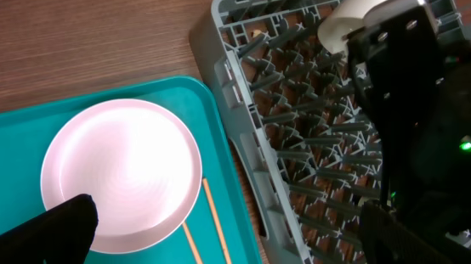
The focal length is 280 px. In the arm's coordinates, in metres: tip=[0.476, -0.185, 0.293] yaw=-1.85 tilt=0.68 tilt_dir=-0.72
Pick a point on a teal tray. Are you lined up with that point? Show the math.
Teal tray: pixel (2, 145)
Where the gripper would land, going straight down: (155, 167)
Error right in the picture ≈ -0.174 m
Error up in the picture ≈ 0.025 m
Picture right, in the arm's axes = (cos(yaw), sin(yaw)) = (cos(-1.85), sin(-1.85)) = (-0.276, -0.961)
Picture up, in the arm's axes = (-sin(yaw), cos(yaw)) = (0.961, -0.276)
Move = error right × picture right + error up × picture up = -0.174 × (-0.276, -0.961) + 0.025 × (0.961, -0.276) = (0.072, 0.160) m
Goal = tip + move = (0.476, -0.185) + (0.072, 0.160) = (0.548, -0.025) m
Length of the move = √(0.072² + 0.160²) = 0.175 m
Lined up (within 0.02 m)? 0.175 ≥ 0.02, so no
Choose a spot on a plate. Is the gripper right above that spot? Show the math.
Plate: pixel (122, 158)
Where the gripper would land, going straight down: (155, 167)
Error right in the picture ≈ -0.042 m
Error up in the picture ≈ 0.011 m
Picture right, in the arm's axes = (cos(yaw), sin(yaw)) = (cos(-1.85), sin(-1.85)) = (-0.276, -0.961)
Picture up, in the arm's axes = (-sin(yaw), cos(yaw)) = (0.961, -0.276)
Move = error right × picture right + error up × picture up = -0.042 × (-0.276, -0.961) + 0.011 × (0.961, -0.276) = (0.022, 0.037) m
Goal = tip + move = (0.476, -0.185) + (0.022, 0.037) = (0.498, -0.148) m
Length of the move = √(0.022² + 0.037²) = 0.043 m
Lined up (within 0.02 m)? 0.043 ≥ 0.02, so no
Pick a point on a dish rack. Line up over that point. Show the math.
Dish rack: pixel (302, 135)
Where the gripper would land, going straight down: (155, 167)
Error right in the picture ≈ 0.220 m
Error up in the picture ≈ 0.049 m
Picture right, in the arm's axes = (cos(yaw), sin(yaw)) = (cos(-1.85), sin(-1.85)) = (-0.276, -0.961)
Picture up, in the arm's axes = (-sin(yaw), cos(yaw)) = (0.961, -0.276)
Move = error right × picture right + error up × picture up = 0.220 × (-0.276, -0.961) + 0.049 × (0.961, -0.276) = (-0.014, -0.225) m
Goal = tip + move = (0.476, -0.185) + (-0.014, -0.225) = (0.462, -0.410) m
Length of the move = √((-0.014)² + (-0.225)²) = 0.225 m
Already lined up (within 0.02 m)? 0.225 ≥ 0.02, so no
